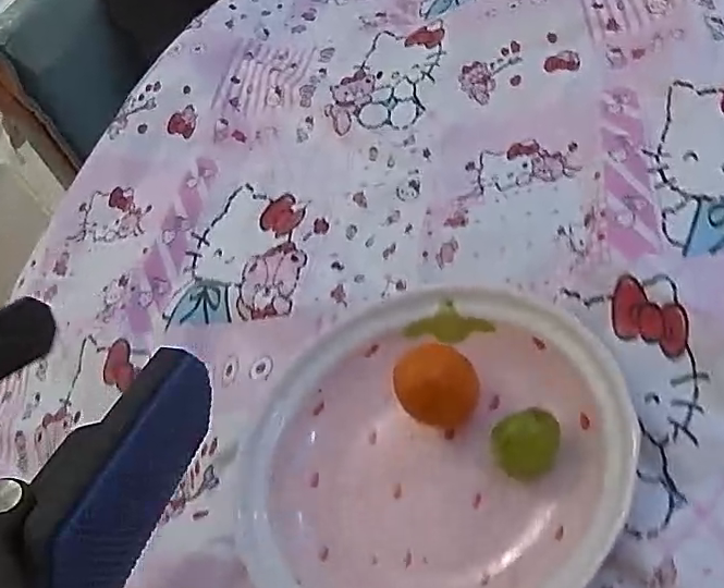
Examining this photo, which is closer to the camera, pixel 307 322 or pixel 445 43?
pixel 307 322

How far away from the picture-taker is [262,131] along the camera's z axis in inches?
21.44

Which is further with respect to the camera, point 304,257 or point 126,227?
point 126,227

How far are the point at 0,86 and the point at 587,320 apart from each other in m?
0.557

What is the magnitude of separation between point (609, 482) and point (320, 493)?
14.9 cm

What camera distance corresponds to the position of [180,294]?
0.452 meters

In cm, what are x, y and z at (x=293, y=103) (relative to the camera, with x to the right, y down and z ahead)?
(-6.0, -15.7, 54.7)

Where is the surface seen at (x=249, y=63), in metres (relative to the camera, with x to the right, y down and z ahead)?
(-0.110, -0.209, 0.597)

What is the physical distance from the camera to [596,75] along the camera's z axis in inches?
16.61

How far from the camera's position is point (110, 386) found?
0.427 meters

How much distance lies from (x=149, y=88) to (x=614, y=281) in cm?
45.0

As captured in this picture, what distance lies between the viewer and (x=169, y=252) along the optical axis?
19.04 inches

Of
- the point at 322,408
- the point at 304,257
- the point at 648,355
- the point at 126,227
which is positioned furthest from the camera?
the point at 126,227

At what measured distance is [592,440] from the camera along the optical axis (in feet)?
0.943

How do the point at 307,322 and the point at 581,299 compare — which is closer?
the point at 581,299

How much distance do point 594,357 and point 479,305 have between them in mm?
73

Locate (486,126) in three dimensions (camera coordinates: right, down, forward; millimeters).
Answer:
(85, -115, 447)

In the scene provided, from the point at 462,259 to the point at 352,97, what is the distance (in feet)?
0.716

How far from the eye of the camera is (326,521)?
13.09 inches

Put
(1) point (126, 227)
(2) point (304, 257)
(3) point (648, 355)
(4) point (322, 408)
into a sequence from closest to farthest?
(3) point (648, 355) → (4) point (322, 408) → (2) point (304, 257) → (1) point (126, 227)

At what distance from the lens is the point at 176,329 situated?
433 millimetres

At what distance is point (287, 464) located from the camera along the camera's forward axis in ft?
1.162

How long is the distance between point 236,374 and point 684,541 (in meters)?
0.264
